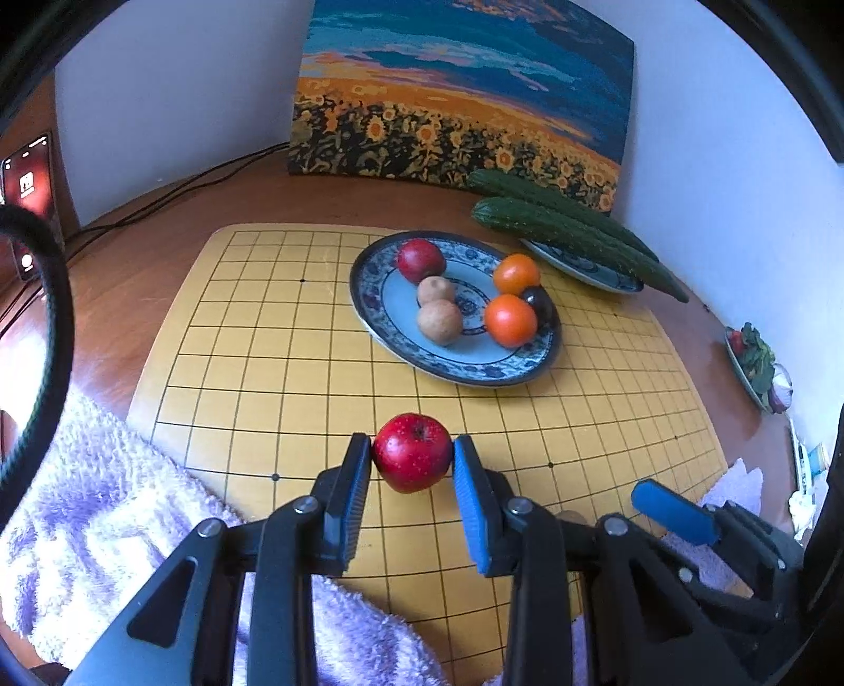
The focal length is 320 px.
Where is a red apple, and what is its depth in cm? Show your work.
Pixel: (411, 448)
Edges: (384, 479), (440, 423)
Apparent size = √((440 - 384)² + (479 - 423)²) = 79 px
True size ≈ 2.9 cm
Depth = focal length × true size / apparent size = 320 × 2.9 / 79 = 11.7 cm
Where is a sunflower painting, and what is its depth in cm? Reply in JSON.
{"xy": [432, 91], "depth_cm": 29.1}
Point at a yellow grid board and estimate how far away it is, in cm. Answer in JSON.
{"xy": [262, 372], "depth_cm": 16.0}
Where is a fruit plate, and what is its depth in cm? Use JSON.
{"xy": [382, 294], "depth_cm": 20.7}
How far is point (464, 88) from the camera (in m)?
0.292
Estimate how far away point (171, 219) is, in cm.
24.4
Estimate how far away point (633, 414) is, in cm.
19.4
